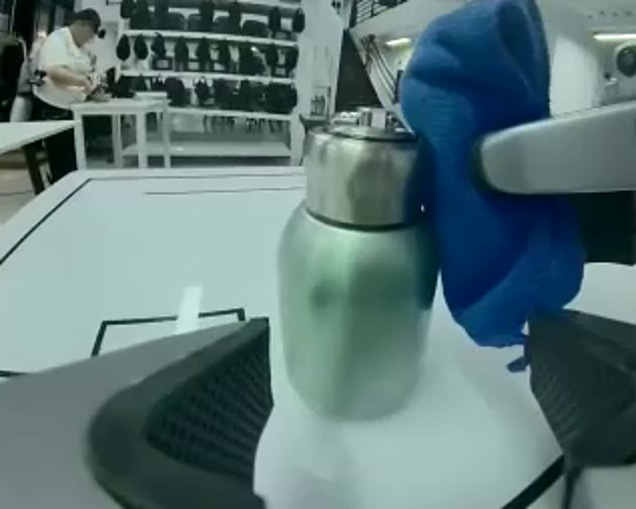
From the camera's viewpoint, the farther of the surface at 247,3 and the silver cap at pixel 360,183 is the surface at 247,3.
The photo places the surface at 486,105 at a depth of 98 mm.
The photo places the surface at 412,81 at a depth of 109 mm.
